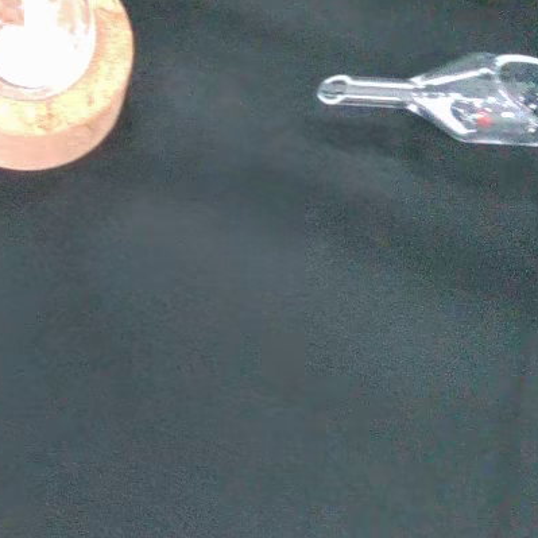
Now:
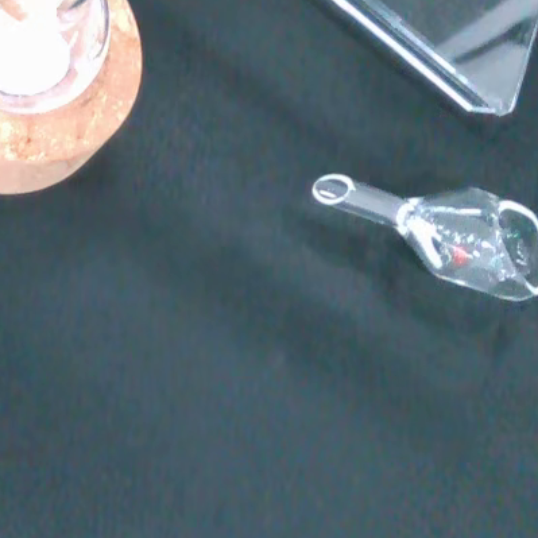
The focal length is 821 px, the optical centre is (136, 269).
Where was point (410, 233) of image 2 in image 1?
[422, 109]
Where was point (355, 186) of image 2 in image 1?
[355, 81]
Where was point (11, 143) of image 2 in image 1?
[37, 122]
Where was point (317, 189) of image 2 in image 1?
[322, 93]
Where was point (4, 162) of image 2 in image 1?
[37, 138]
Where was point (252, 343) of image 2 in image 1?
[293, 238]
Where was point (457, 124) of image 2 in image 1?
[459, 3]
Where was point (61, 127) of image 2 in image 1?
[73, 99]
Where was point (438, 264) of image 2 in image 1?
[463, 131]
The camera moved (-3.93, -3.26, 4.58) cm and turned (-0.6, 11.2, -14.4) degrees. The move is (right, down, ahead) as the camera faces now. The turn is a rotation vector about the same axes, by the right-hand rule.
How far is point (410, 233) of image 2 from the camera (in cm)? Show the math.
Same point in image 1: (422, 109)
Lens distortion: small
With the camera's turn undone = (422, 109) rotated by (0.6, -11.2, 14.4) degrees = (283, 161)
Disparity in x = 283 - 410 = -127 px
Pixels from centre = 283 - 136 = 147 px
Depth = (focal length × move right - pixels from centre × move ahead) / disparity = (821 × (-3.93) - 147 × 4.58) / (-127) = (-3226.53 - 673.26) / (-127) = -3899.79 / (-127) = 30.7 cm
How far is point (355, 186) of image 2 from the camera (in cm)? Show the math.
Same point in image 1: (355, 81)
Lens distortion: small
With the camera's turn undone = (355, 81) rotated by (0.6, -11.2, 14.4) degrees = (231, 118)
Disparity in x = 231 - 355 = -124 px
Pixels from centre = 231 - 136 = 95 px
Depth = (focal length × move right - pixels from centre × move ahead) / disparity = (821 × (-3.93) - 95 × 4.58) / (-124) = (-3226.53 - 435.1) / (-124) = -3661.63 / (-124) = 29.5 cm
